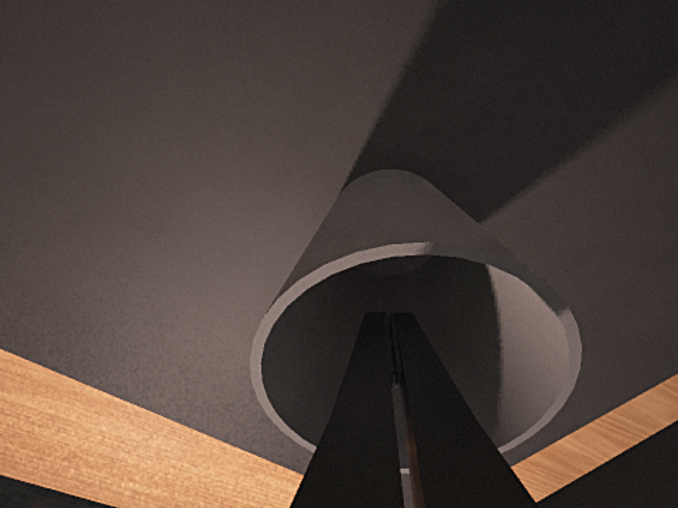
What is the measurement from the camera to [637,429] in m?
0.250

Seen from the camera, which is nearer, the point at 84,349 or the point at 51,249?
the point at 51,249

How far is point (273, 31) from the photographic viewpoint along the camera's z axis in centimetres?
14.2

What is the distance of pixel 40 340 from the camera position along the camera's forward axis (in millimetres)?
239

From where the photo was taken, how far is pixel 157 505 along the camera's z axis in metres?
0.344

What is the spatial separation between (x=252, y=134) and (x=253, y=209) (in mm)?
37

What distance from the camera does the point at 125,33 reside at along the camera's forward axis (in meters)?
0.146

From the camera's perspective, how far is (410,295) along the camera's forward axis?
0.578 feet

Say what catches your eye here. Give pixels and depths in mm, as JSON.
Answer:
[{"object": "cup", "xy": [445, 295], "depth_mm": 161}]

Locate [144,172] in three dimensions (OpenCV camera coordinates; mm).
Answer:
(-95, -40, 176)

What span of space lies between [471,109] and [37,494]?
59.7cm

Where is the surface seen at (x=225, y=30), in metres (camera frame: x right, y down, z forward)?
(-0.046, -0.091, 0.143)

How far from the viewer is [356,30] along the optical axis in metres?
0.140

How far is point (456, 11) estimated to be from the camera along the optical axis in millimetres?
134

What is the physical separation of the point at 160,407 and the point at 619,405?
1.089ft
